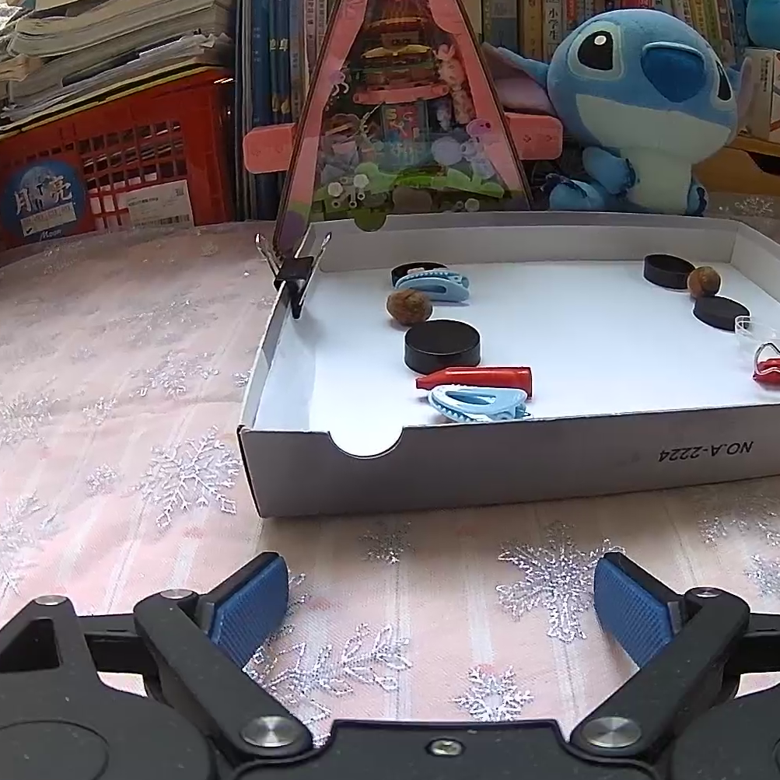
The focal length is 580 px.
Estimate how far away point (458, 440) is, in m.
0.169
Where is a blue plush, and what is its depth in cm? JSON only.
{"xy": [636, 85], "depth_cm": 32.4}
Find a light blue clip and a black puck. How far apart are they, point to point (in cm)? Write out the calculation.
Light blue clip: pixel (472, 405), depth: about 21.2 cm
Black puck: pixel (438, 345), depth: about 24.8 cm
Gap across the image: about 3.0 cm
Depth gap = 24.8 - 21.2 = 3.6 cm
Straight-line distance = sqrt(gap across the image^2 + depth gap^2) = sqrt(3.0^2 + 3.6^2) = 4.7 cm
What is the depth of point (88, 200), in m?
0.416
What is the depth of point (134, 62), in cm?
33.4
